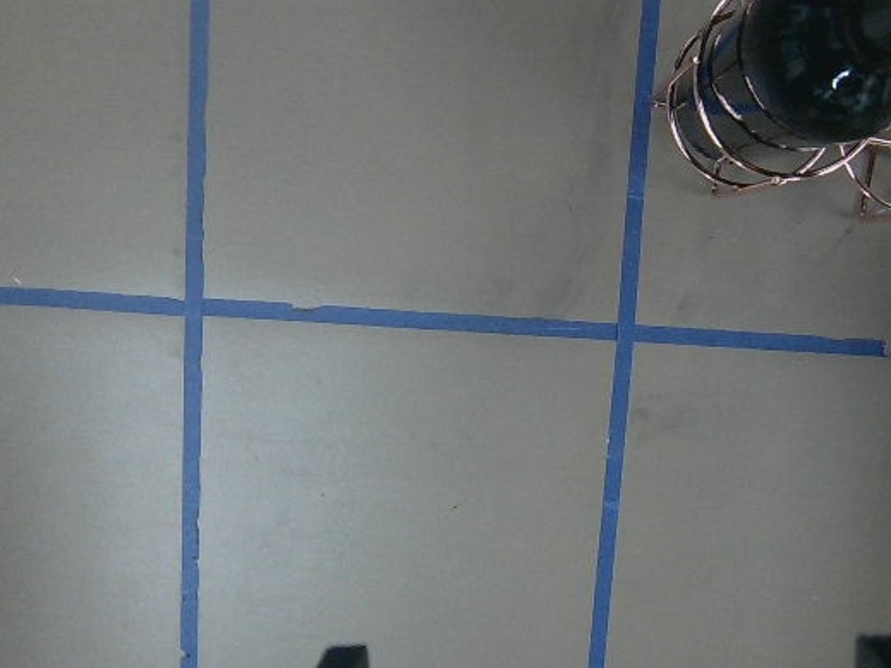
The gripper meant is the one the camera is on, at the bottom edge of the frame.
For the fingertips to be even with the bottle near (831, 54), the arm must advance 114 mm.
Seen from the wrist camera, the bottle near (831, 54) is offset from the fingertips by 81 mm to the right.
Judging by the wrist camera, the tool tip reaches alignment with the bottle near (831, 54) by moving up.
